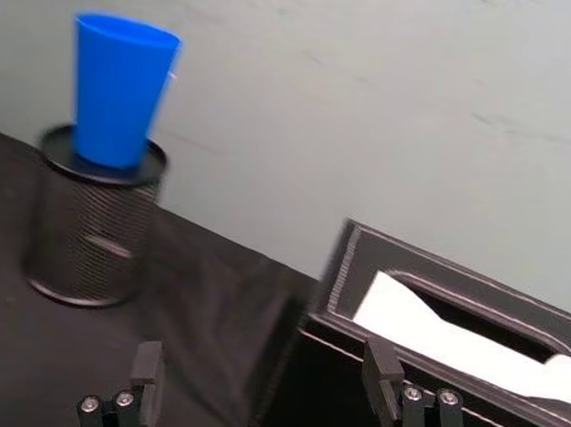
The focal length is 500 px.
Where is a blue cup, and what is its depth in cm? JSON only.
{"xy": [125, 55], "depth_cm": 27.0}
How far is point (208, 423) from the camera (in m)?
0.275
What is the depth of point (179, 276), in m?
0.384
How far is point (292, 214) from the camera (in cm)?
75.6
